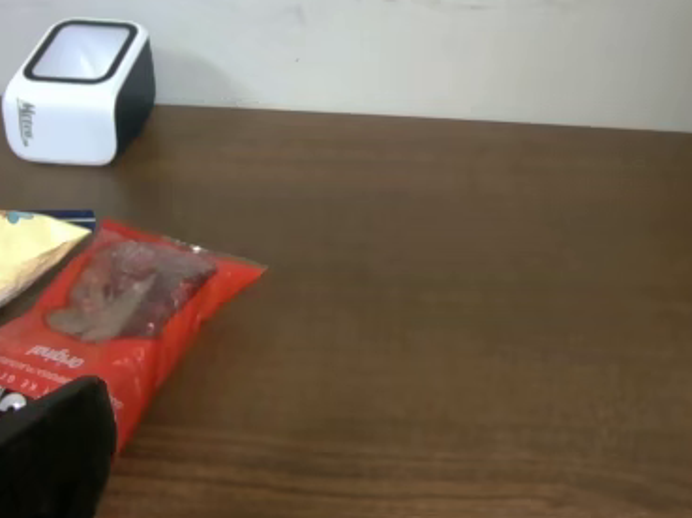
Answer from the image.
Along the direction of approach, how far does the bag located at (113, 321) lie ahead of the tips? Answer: 173 millimeters.
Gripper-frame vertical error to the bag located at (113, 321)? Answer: 115 millimeters down.
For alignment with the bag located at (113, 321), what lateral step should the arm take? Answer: 146 millimeters to the left.
